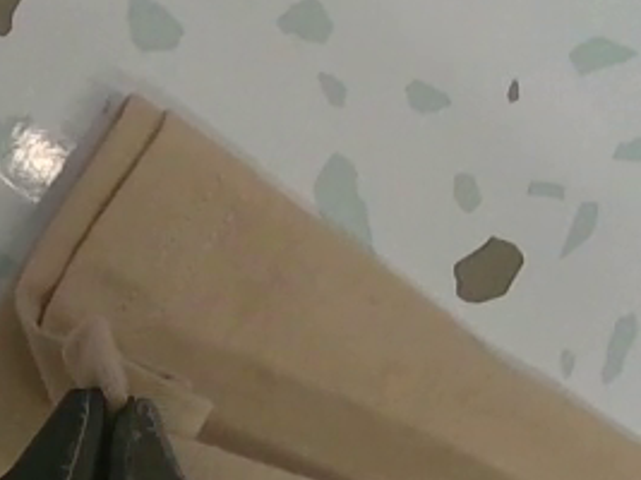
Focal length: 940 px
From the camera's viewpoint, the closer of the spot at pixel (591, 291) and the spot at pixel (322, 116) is the spot at pixel (322, 116).
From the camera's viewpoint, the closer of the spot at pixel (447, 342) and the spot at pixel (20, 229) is the spot at pixel (20, 229).
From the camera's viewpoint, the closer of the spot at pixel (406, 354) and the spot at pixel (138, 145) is the spot at pixel (138, 145).
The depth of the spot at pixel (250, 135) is 201 mm.
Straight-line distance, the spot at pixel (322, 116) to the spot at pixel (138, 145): 42 mm.
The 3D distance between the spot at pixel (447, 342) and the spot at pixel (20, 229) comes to 102 mm.
